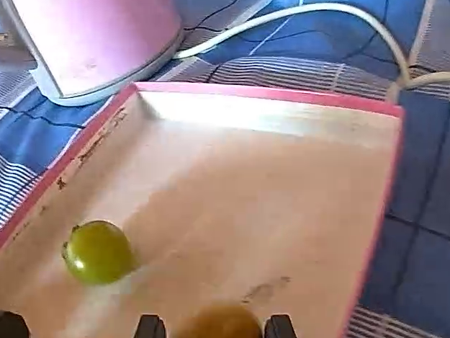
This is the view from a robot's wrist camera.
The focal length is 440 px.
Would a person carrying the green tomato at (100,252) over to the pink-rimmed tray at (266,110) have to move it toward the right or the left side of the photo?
Right
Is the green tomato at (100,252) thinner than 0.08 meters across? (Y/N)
Y
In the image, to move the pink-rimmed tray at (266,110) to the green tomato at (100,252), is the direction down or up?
Down
